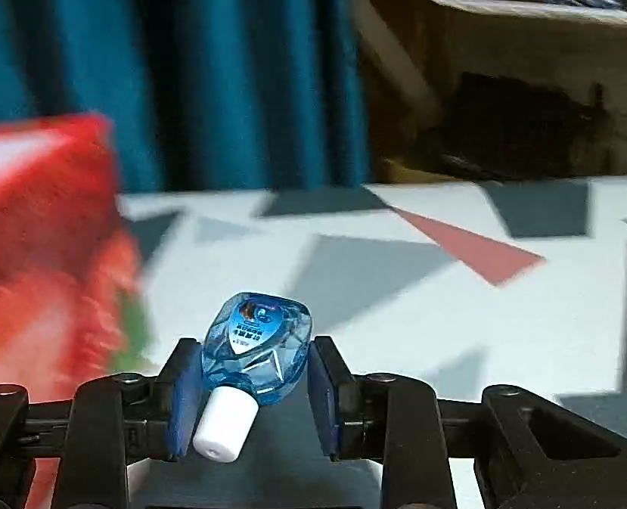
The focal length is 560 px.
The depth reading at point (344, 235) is 418 mm.
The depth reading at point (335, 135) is 693 mm.
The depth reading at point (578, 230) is 391 mm.
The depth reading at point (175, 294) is 363 mm.
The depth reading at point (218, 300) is 351 mm.
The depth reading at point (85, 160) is 239 mm.
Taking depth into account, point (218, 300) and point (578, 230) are 265 mm apart.
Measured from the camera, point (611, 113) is 953 mm away.
